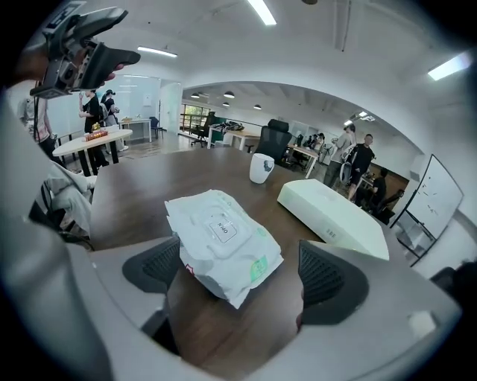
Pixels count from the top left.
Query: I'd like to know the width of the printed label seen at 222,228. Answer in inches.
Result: 1.1in
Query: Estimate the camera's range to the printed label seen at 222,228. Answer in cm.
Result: 16.4cm
